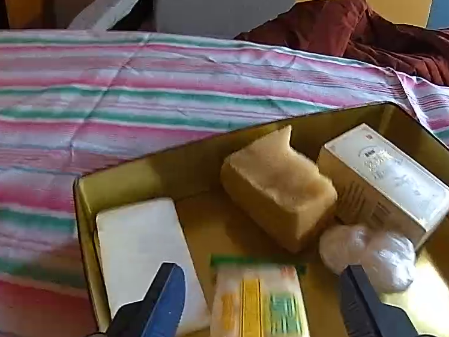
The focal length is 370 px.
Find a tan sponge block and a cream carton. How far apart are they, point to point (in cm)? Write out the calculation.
Tan sponge block: at (278, 196), depth ≈ 23.1 cm
Cream carton: at (386, 184), depth ≈ 23.9 cm
Offset across the image ≈ 7.4 cm
Depth offset = 23.9 - 23.1 = 0.8 cm
Total distance = √(offset across the image² + depth offset²) = √(7.4² + 0.8²) = 7.4 cm
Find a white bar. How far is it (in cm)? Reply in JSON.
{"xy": [143, 256], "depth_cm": 21.9}
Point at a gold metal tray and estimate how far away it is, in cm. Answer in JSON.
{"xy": [407, 124], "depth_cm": 30.7}
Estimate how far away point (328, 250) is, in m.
0.229
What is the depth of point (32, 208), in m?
0.256
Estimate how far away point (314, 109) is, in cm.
38.8
